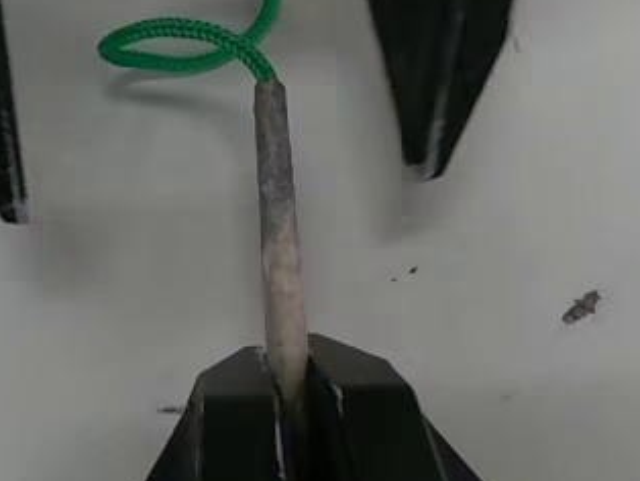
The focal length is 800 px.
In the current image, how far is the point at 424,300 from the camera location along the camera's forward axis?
0.390 ft

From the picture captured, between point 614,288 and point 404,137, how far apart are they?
0.042 m

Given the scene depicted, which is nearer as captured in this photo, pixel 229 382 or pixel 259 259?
pixel 229 382

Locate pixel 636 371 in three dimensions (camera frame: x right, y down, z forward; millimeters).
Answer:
(46, 19, 122)

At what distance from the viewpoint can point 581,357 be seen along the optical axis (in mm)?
121

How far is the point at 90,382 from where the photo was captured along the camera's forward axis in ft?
0.344

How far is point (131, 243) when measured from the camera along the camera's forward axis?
0.113 m

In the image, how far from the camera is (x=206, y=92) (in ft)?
0.410

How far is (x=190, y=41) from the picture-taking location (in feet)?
0.419

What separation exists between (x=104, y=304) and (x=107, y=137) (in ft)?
0.087

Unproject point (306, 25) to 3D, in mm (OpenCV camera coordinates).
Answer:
(-3, -34, 132)

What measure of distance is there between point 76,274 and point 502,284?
62 mm

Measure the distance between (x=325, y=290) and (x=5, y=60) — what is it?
0.055 meters

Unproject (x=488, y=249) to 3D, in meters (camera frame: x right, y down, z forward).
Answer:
(0.025, 0.002, 0.124)

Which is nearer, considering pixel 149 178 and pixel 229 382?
pixel 229 382

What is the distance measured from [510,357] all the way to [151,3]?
7.8 centimetres

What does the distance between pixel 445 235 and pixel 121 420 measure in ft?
0.180

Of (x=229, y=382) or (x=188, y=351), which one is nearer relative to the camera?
(x=229, y=382)

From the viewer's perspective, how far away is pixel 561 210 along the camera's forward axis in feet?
0.422

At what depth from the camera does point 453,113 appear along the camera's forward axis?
0.346 feet

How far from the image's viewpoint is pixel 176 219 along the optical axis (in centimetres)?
11.6
